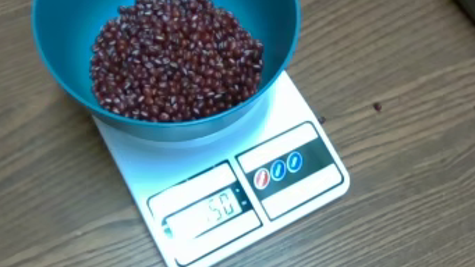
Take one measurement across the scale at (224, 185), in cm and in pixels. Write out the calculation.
Actual size ≈ 15.1 cm
Edge pixels: (135, 202), (312, 114)
Size in pixels = √((312 - 135)² + (202 - 114)²) = 198 px
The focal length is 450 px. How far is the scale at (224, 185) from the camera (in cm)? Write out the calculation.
Distance from the camera = focal length × actual size / size in pixels = 450 × 15.1 / 198 = 34.3 cm
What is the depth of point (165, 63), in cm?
32.2
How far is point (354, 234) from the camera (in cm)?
34.6
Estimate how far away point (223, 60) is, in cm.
32.8
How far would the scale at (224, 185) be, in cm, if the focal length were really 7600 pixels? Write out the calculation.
Distance from the camera = focal length × actual size / size in pixels = 7600 × 15.1 / 198 = 579.6 cm
